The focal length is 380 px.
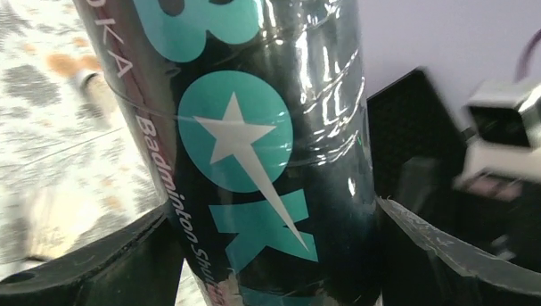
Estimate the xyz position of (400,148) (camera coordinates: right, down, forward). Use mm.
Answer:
(256, -9, 738)

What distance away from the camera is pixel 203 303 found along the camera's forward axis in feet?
1.50

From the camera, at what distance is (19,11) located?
1.708ft

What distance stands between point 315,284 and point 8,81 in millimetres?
486

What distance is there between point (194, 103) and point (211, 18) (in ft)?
0.06

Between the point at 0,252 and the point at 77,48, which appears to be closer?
the point at 0,252

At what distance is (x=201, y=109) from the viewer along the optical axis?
0.267 ft

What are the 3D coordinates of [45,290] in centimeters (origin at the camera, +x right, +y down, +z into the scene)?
(-3.6, 2.2, 6.3)

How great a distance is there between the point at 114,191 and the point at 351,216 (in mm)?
419

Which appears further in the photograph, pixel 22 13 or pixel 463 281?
pixel 22 13

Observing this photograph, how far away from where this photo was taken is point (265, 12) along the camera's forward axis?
73 mm

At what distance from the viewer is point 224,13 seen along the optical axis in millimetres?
72

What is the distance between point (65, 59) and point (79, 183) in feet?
0.62

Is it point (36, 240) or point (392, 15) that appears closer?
point (36, 240)

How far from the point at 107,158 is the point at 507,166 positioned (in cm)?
43.0

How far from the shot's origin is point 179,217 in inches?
4.03

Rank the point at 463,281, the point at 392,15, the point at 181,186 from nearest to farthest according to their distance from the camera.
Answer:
the point at 463,281
the point at 181,186
the point at 392,15

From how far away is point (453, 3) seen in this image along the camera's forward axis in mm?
706

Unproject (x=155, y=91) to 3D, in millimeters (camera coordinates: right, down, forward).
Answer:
(-24, -13, 81)

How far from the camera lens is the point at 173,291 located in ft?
0.41

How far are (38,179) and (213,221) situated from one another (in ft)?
1.30

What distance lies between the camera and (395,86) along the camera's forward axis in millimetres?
762

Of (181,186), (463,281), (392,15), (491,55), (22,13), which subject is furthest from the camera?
(392,15)
